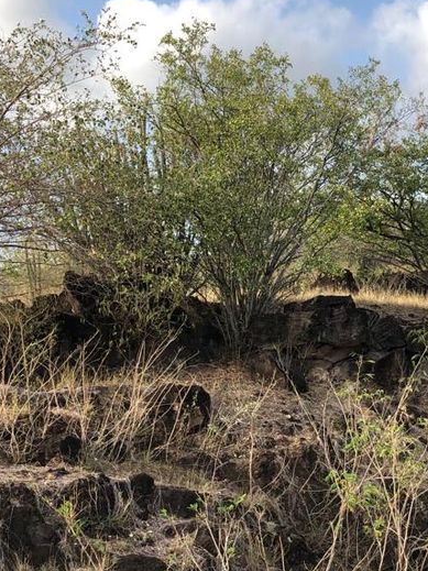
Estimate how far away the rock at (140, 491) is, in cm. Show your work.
Opposite edges: (144, 472), (144, 510)
Physical size ≈ 34.0 cm
Apparent size = 510 - 472 = 38 px
Focal length ≈ 730 px
Depth = focal length · physical size / apparent size = 730 · 34.0 / 38 = 653.2 cm
